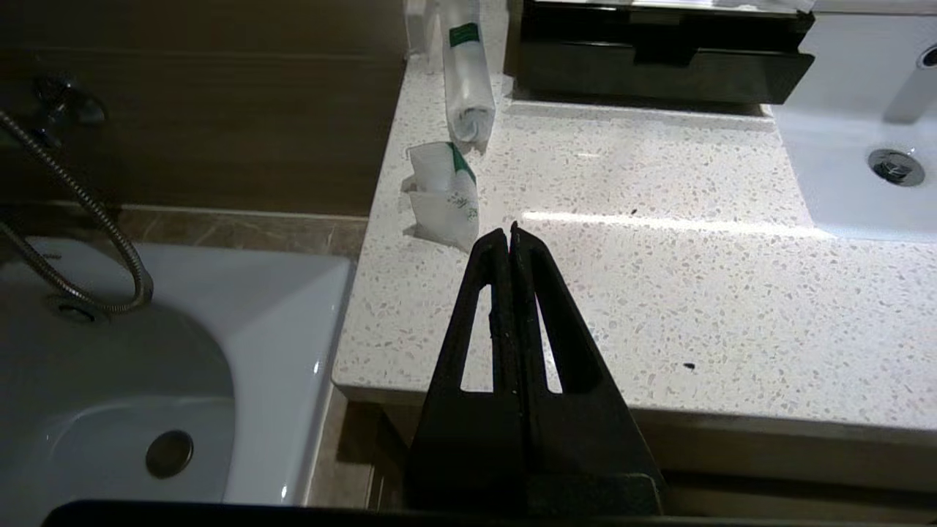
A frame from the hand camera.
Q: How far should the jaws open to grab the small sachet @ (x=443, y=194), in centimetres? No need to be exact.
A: 4 cm
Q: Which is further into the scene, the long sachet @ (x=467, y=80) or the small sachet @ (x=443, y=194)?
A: the long sachet
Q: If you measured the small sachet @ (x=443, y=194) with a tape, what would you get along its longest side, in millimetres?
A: 67 mm
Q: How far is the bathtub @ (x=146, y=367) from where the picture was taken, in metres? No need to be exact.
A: 0.78 m
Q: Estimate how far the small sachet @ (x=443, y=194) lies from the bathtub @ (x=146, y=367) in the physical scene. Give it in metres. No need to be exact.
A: 0.74 m
